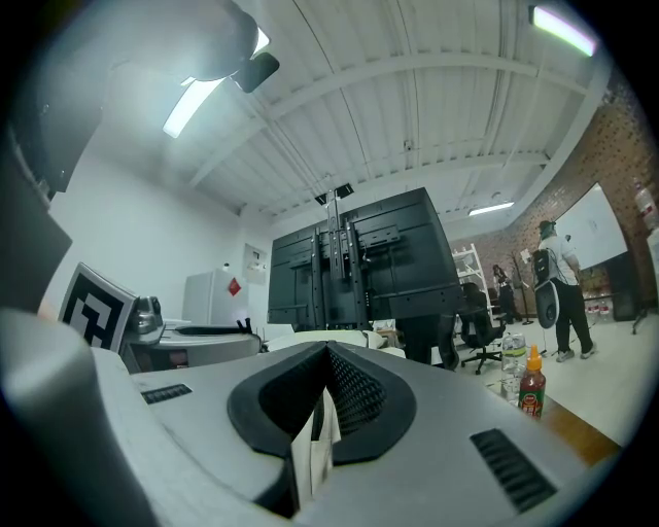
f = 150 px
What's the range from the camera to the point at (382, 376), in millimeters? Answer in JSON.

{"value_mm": 63}

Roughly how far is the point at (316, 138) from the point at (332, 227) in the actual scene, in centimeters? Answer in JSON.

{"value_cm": 148.0}

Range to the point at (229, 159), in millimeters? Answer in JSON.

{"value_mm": 1599}

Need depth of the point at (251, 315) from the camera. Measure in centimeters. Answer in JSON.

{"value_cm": 204.6}

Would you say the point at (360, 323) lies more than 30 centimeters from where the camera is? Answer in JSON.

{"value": true}

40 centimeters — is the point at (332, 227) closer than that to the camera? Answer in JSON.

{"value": false}

